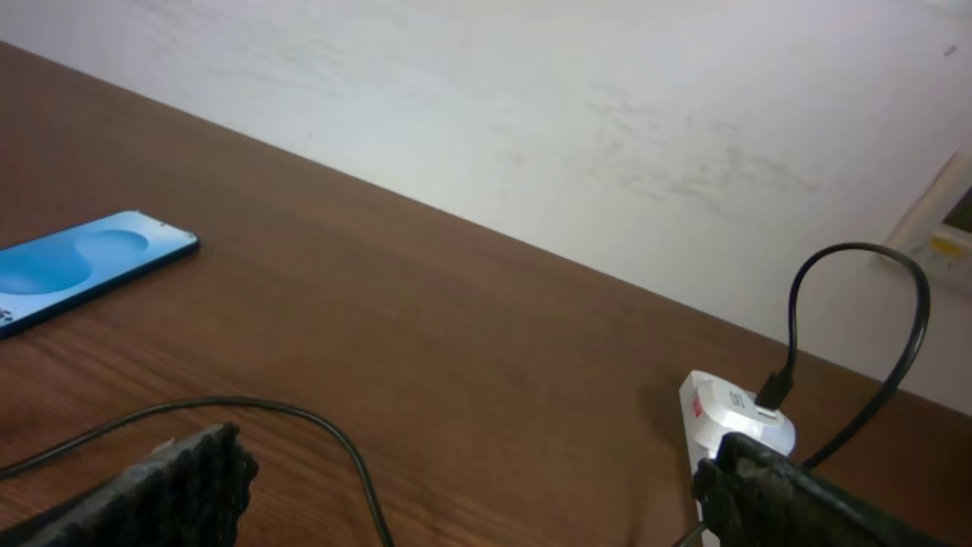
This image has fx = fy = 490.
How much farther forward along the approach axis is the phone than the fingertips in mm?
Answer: 237 millimeters
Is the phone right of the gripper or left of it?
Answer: left
